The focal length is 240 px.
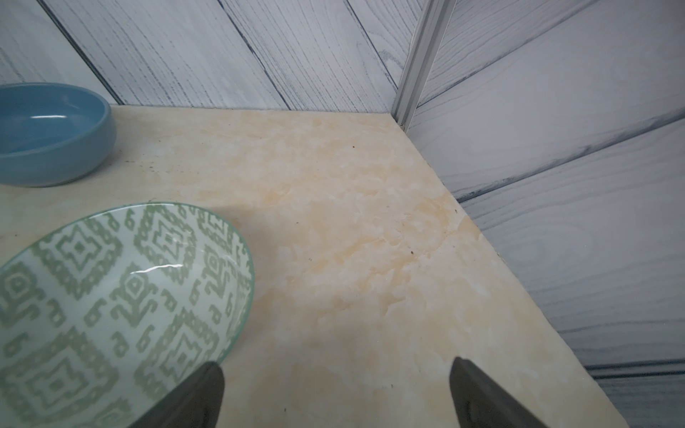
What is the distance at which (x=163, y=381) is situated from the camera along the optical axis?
0.129 meters

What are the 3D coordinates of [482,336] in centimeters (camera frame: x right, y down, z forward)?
(11.4, 8.4, 19.0)

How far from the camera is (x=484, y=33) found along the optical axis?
0.311m

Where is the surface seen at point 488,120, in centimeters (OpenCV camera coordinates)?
(19.9, -12.7, 31.9)

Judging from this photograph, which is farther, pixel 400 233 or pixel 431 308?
pixel 400 233

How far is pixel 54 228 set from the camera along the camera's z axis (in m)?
0.184

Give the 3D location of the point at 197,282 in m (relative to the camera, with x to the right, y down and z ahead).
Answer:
(-0.094, 0.037, 0.161)

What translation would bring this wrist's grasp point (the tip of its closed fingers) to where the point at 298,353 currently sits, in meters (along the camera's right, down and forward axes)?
(-0.027, 0.029, 0.063)

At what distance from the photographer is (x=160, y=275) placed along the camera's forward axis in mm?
160

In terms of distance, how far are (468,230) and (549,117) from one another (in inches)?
5.57

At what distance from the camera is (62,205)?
19.7cm

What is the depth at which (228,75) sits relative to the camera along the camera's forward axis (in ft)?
1.143

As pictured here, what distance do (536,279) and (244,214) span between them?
0.333m

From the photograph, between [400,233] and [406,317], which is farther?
[400,233]

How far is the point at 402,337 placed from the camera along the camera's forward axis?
0.178m

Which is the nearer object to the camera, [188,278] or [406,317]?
[188,278]

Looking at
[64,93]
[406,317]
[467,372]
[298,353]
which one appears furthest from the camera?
[64,93]

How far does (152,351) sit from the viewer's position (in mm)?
139

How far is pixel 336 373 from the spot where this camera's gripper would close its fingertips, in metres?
0.073

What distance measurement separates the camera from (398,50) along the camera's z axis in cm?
38.7

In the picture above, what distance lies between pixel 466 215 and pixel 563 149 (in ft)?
0.361

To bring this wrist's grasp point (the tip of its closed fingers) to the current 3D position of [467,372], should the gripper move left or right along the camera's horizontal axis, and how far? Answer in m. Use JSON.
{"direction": "right", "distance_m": 0.044}

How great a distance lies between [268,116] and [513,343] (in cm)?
36.8

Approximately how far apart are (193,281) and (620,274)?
0.363m

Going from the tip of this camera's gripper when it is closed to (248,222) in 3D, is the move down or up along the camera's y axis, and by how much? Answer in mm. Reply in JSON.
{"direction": "up", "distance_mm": 51}

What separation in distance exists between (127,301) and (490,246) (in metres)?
0.313

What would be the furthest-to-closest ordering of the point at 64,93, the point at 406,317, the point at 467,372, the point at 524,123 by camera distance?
1. the point at 524,123
2. the point at 64,93
3. the point at 406,317
4. the point at 467,372
